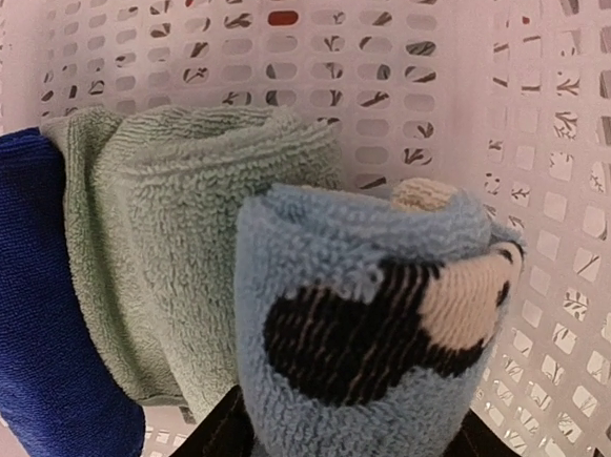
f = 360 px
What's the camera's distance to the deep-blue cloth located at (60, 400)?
94 millimeters.
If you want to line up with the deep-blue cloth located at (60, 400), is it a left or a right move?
Left.
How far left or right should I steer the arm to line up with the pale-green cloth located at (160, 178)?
Left: 42 millimeters.
